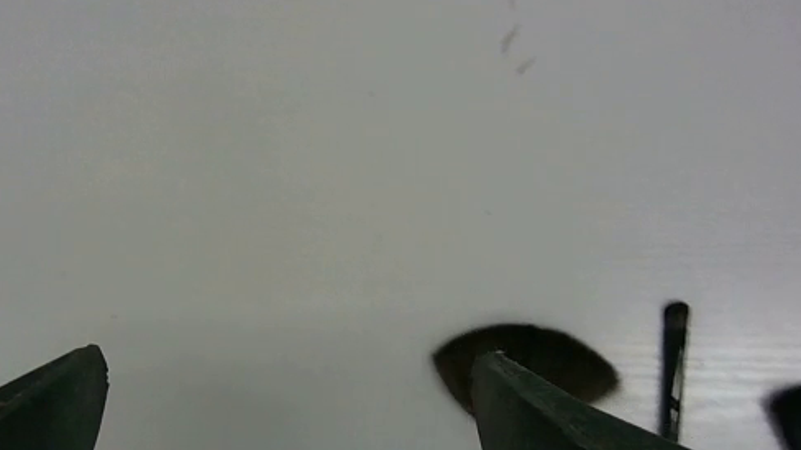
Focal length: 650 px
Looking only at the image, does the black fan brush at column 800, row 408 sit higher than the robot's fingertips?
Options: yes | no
no
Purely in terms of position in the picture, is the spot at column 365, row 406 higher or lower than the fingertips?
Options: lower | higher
lower
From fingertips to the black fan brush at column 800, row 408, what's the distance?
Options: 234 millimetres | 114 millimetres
234 millimetres
